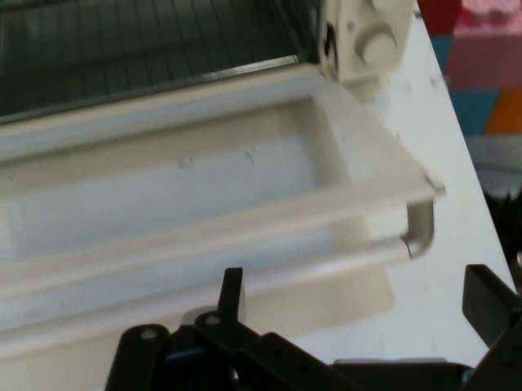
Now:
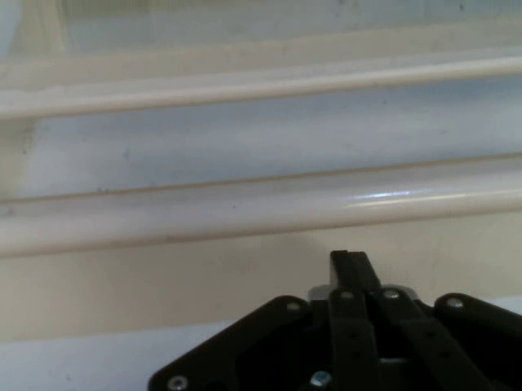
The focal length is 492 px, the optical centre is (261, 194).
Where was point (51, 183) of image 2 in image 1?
out of view
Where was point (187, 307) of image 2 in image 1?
[87, 378]
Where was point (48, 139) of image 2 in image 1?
out of view
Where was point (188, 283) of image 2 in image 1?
[88, 363]
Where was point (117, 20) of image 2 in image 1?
[35, 192]
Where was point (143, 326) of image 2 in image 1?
out of view
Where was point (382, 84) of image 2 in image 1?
[145, 262]
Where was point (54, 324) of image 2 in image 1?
out of view
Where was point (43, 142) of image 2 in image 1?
out of view
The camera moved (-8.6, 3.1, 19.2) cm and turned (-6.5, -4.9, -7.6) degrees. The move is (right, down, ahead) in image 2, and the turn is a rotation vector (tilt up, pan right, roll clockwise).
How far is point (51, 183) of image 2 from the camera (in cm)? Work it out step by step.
Same point in image 1: out of view, so can't triangulate
Depth ≈ 28.6 cm
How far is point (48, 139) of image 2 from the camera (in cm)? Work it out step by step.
Same point in image 1: out of view, so can't triangulate
Depth ≈ 30.1 cm
